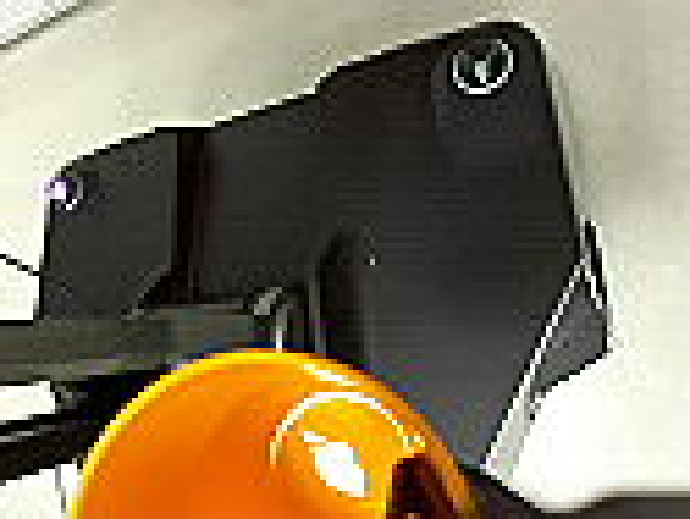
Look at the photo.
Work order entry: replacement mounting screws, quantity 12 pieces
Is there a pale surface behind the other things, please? Yes, there is.
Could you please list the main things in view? A rounded glossy object, a dark panel, a pale surface
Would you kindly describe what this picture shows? A shiny, rounded orange object sits in front of a black panel with round fittings at its corners, against a pale background.
Pixel 483,57 — depth (centimetres)? 45.1 centimeters.
For this image, determine the depth of pixel 168,30. Use centimetres. 101.3 centimeters.
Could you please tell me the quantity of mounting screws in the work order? 12 pieces
The shiny orange bowl near 256,449 is how far from the camera (centimetres)? 17.0 centimeters.
Depth reading at pixel 471,289 (centimetres)? 41.7 centimeters.
